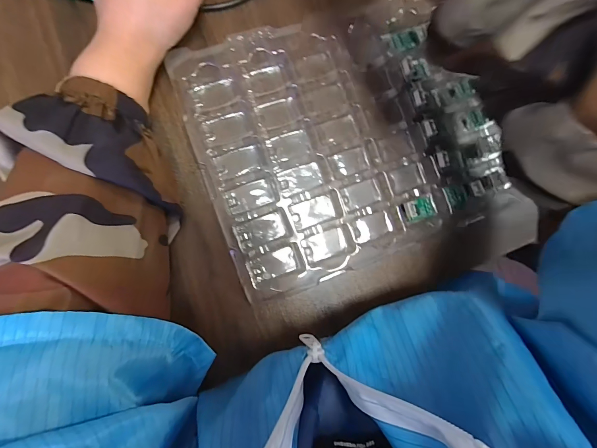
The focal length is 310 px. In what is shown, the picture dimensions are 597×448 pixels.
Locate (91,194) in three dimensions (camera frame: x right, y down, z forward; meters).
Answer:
(-0.126, -0.019, 0.182)

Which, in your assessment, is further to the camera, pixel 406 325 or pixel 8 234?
pixel 406 325

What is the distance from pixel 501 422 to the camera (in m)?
0.14

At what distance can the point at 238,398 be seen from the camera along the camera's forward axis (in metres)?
0.19

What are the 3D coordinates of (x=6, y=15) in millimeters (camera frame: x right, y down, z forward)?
(-226, -162, 224)

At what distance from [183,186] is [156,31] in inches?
4.35

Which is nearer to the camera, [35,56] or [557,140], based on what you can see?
[557,140]

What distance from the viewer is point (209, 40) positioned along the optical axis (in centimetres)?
24.7

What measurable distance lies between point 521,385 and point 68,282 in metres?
0.24

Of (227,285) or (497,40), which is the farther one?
(227,285)

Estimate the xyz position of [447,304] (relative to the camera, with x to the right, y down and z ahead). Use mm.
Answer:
(103, 55, 217)

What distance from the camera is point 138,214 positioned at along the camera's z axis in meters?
0.20

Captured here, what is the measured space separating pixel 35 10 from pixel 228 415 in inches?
12.86

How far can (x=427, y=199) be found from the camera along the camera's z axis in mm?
276

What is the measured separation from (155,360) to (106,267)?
67 millimetres

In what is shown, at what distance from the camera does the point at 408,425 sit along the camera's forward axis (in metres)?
0.14

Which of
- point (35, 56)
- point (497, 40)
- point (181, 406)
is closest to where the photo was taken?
point (497, 40)

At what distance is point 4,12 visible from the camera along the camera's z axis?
22.3 cm

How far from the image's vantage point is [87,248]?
17.9 cm

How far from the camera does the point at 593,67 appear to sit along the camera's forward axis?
0.503ft

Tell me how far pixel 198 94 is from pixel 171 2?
0.06m

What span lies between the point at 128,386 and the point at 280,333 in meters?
0.12

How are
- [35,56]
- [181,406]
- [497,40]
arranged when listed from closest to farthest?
[497,40]
[181,406]
[35,56]
